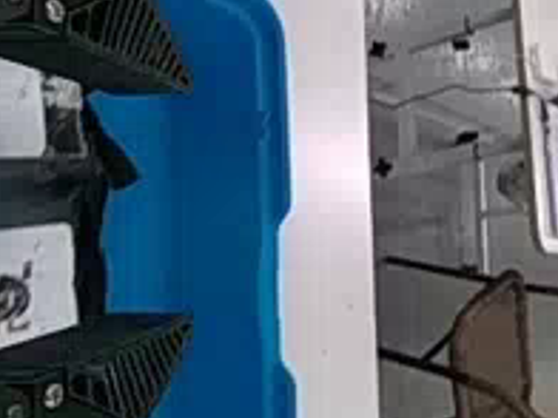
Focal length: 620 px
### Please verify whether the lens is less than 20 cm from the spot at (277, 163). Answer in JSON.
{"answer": false}

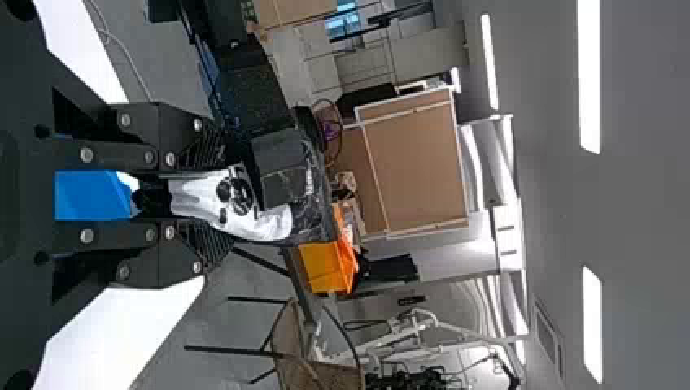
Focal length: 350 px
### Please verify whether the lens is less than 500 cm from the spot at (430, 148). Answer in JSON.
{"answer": true}

